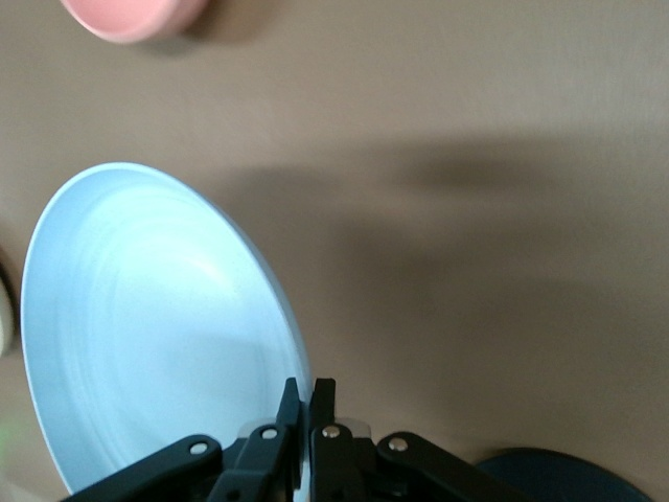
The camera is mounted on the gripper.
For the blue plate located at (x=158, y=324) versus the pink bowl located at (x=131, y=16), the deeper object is the pink bowl.
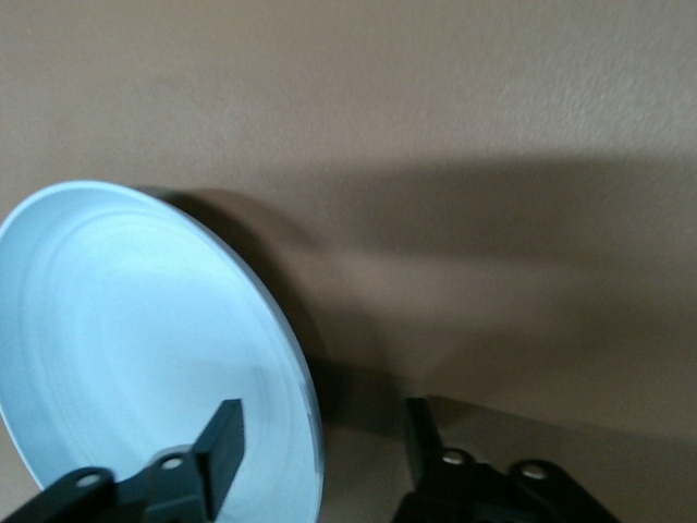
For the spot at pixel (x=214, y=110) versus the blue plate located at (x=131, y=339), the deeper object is the blue plate located at (x=131, y=339).
